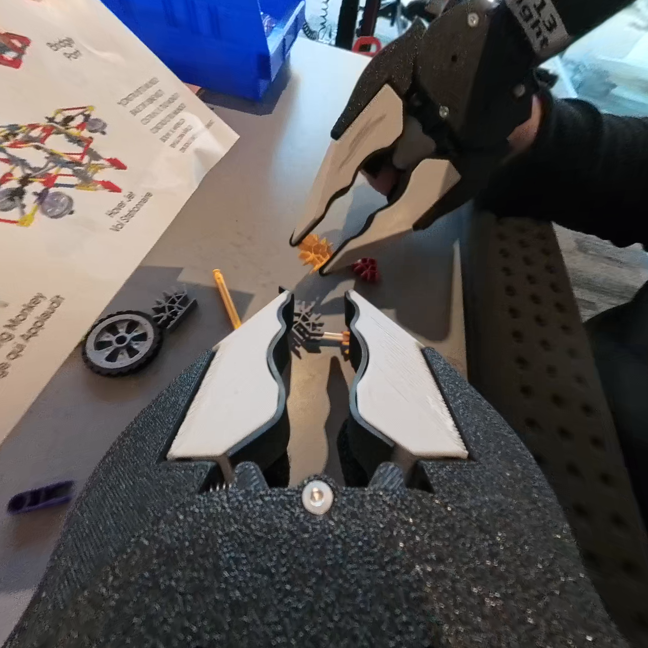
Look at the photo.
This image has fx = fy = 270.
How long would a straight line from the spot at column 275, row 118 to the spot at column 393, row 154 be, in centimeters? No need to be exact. I'd say 22 cm.
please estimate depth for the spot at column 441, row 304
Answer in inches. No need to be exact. The camera is 9 in from the spot at column 441, row 304.
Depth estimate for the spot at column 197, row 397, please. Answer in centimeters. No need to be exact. Around 8 cm.
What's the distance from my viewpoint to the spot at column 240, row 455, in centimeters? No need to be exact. 6 cm from the camera.
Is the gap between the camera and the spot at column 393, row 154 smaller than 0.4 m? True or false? true
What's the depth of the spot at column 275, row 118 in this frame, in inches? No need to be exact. Maybe 13 in.
